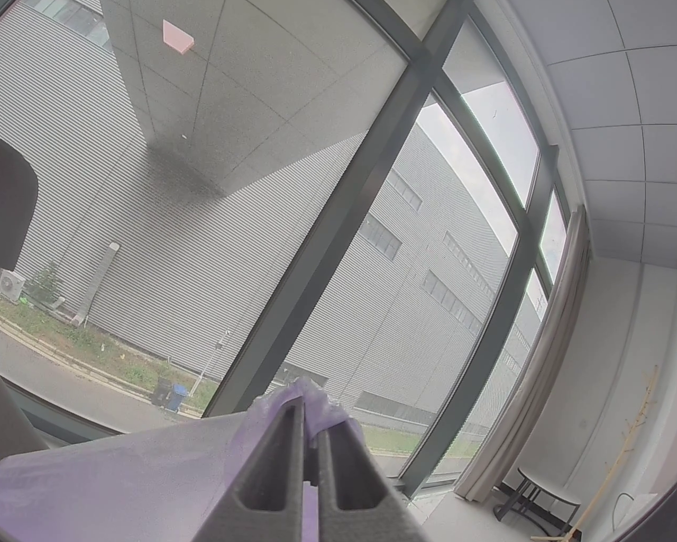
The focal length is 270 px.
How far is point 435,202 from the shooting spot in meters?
1.266

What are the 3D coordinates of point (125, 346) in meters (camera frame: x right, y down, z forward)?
(-0.666, 0.250, 0.692)

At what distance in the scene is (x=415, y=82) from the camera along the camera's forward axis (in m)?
0.957

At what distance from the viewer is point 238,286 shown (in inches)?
34.17

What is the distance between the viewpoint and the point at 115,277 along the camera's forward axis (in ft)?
2.129

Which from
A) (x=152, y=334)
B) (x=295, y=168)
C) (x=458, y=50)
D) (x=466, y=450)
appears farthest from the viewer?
(x=466, y=450)

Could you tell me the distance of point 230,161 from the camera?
2.531 feet

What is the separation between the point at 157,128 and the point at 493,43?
2068mm

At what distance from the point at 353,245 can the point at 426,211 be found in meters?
0.437

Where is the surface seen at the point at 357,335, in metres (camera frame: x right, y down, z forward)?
(0.081, 0.271, 1.139)

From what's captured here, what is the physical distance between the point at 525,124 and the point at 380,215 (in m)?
1.691

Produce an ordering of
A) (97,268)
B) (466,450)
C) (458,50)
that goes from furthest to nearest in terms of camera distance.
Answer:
(466,450)
(458,50)
(97,268)

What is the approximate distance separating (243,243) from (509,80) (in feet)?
6.854

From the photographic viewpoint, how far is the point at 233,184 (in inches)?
31.49

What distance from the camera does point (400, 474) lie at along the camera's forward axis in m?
1.540

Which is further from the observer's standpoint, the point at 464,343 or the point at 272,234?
the point at 464,343

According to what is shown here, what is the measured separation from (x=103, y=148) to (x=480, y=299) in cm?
195.2

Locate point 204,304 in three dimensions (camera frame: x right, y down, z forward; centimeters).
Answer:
(-43.0, 11.2, 81.7)

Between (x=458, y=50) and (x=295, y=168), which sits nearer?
(x=295, y=168)

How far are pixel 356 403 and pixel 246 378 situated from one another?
2.017ft

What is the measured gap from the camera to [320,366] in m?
1.065

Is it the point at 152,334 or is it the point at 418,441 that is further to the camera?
the point at 418,441

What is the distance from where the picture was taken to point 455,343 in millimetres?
1548
